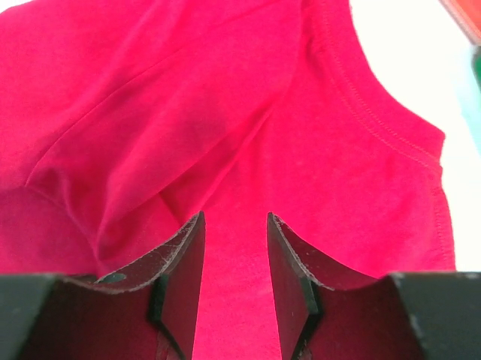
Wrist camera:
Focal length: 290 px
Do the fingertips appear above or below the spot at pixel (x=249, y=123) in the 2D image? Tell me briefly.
In the 2D image, the fingertips are below the spot at pixel (x=249, y=123).

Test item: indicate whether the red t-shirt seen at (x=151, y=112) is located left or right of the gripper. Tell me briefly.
The red t-shirt? left.

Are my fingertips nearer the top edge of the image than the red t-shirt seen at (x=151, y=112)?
No.

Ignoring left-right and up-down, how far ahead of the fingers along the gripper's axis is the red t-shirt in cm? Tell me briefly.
That'd be 7.8 centimeters.

